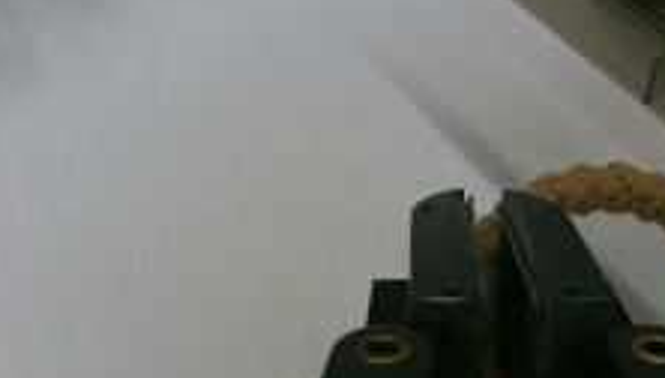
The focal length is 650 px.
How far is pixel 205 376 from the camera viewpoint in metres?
0.217

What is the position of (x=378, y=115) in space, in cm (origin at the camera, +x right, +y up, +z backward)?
(1.9, 2.9, -25.9)

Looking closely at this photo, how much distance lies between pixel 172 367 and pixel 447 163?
0.387 feet

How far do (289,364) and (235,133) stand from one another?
0.099m

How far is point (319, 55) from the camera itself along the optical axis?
11.10 inches

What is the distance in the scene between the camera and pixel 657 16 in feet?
0.437

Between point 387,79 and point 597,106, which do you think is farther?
point 387,79

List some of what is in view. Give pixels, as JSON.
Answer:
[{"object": "tan braided hair tie", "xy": [654, 208]}]

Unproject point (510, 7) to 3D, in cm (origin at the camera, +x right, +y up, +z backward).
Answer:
(7.7, 7.9, -27.5)

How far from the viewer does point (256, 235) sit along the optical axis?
241 millimetres

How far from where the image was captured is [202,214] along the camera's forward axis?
0.823ft

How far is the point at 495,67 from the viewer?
0.851 ft

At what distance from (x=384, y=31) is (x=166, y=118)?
0.098m

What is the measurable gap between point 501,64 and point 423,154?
53 millimetres

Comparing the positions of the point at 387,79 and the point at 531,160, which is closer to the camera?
the point at 531,160

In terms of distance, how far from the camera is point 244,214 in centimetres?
24.7

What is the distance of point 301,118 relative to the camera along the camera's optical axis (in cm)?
26.6

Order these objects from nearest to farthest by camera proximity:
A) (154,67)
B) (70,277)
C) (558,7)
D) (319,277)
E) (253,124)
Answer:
(558,7) < (319,277) < (70,277) < (253,124) < (154,67)
